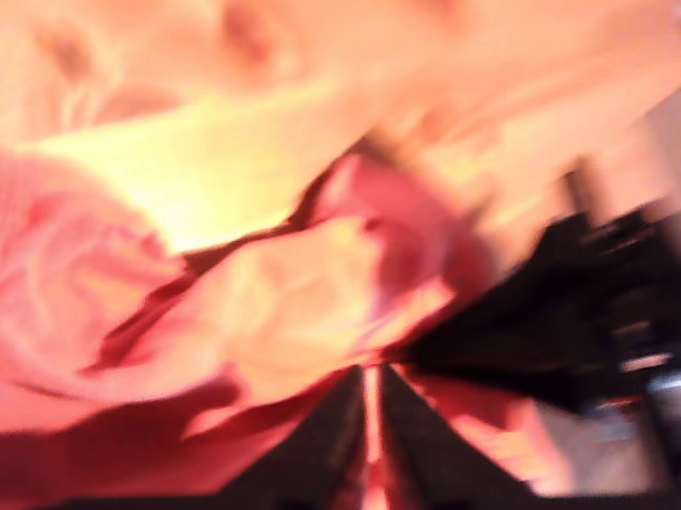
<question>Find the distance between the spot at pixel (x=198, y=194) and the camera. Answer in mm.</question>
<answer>Approximately 214 millimeters.</answer>
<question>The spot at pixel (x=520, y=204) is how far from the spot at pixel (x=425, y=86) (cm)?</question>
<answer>Around 9.2 centimeters, point to point.</answer>
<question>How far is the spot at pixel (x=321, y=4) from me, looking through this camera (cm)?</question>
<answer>About 25.5 centimeters from the camera.</answer>
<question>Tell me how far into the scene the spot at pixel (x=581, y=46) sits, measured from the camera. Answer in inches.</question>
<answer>15.0 inches.</answer>
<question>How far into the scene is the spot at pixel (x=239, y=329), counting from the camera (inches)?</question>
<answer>Estimated at 8.3 inches.</answer>
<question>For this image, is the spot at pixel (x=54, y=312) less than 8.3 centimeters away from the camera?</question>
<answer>No.</answer>
